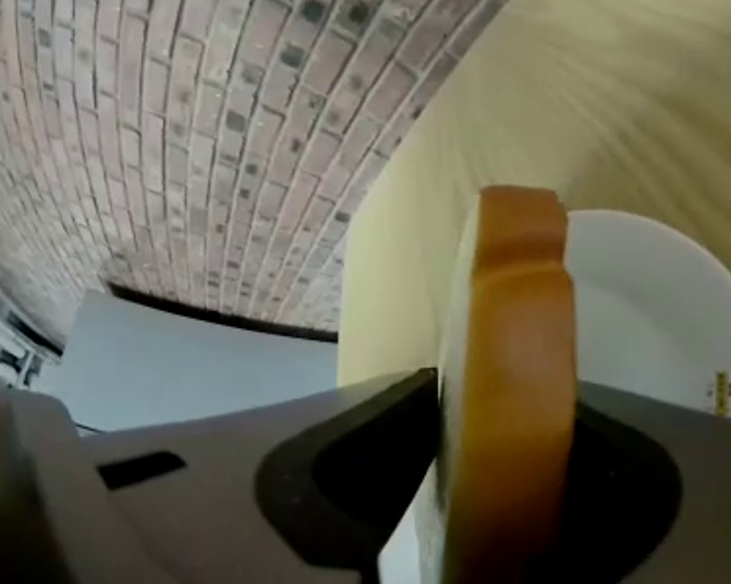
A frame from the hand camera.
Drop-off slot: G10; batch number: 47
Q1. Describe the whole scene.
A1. A gripper with black fingers holds an upright slice of something that looks like bread, with a brown crust. Behind it are a pale yellow cloth and a round white plate. A brick-patterned surface and a pale grey panel fill the left side.

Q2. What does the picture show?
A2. A gripper holding what looks like a slice of bread above a yellow cloth and a white dish, with a brick-patterned surface nearby.

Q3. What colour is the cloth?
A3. Pale yellow.

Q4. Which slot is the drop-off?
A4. The drop-off slot is G10.

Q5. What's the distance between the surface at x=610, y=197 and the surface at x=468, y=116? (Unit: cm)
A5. 16.9 centimetres.

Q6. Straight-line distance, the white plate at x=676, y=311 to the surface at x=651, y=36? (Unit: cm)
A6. 14.0 centimetres.

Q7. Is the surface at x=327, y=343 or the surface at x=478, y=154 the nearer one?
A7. The surface at x=478, y=154.

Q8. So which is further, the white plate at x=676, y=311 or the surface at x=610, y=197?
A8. The surface at x=610, y=197.

